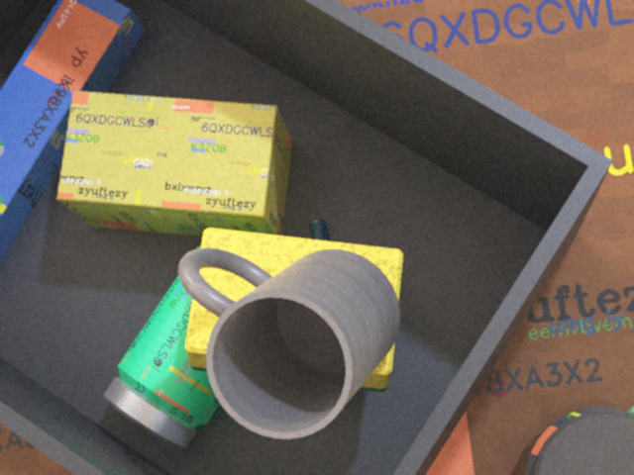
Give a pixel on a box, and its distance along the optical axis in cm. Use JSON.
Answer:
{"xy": [175, 164], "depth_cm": 71.2}

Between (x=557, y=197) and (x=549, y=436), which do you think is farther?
(x=557, y=197)

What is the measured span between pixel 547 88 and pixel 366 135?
11.5cm

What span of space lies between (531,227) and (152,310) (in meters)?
0.236

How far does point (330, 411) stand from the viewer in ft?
1.824

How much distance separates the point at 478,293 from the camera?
29.72 inches

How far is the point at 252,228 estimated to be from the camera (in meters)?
0.737

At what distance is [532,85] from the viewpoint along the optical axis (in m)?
0.781

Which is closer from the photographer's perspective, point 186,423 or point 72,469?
point 72,469

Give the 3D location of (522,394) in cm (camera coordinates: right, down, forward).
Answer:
(12.1, 9.2, 74.3)

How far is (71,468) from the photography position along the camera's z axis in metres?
0.589

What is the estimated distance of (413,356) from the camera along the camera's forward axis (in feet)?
2.464

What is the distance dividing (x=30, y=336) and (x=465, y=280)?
26.8cm

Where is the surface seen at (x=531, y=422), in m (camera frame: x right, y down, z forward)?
(0.125, 0.108, 0.739)

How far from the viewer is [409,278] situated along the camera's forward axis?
0.761 m

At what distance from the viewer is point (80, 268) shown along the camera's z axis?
783 millimetres

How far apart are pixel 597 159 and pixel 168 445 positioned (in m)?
0.317

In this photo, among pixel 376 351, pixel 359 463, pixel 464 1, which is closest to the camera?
pixel 376 351
